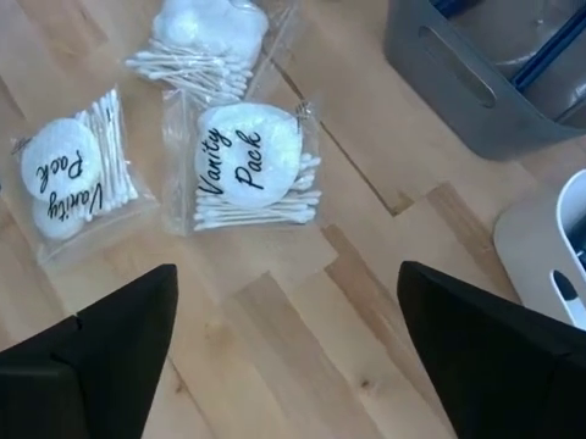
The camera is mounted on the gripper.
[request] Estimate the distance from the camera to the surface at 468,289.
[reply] 9.2 centimeters
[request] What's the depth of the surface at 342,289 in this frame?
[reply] 26.4 centimeters
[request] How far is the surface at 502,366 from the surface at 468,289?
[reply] 1.9 centimeters
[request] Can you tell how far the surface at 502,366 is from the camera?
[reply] 7.7 centimeters
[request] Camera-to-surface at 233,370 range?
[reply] 25.9 centimeters
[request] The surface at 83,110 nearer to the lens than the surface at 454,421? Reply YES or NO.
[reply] NO
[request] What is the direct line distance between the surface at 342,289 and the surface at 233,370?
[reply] 8.9 centimeters
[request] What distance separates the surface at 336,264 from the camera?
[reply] 26.6 centimeters
